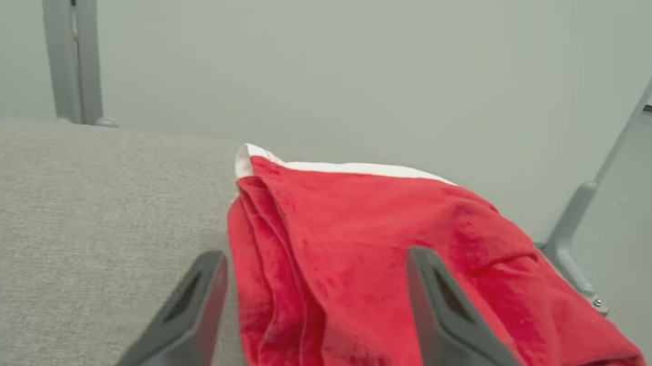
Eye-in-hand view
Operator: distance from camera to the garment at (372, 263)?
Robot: roughly 19.7 centimetres
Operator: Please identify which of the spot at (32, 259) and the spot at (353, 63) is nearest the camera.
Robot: the spot at (32, 259)
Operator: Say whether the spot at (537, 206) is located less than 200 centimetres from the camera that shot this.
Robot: yes
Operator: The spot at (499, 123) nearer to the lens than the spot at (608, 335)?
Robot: no
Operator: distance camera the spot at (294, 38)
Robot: roughly 73.5 centimetres
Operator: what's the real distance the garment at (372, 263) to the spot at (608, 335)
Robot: roughly 15.9 centimetres
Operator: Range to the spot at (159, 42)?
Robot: roughly 70.7 centimetres
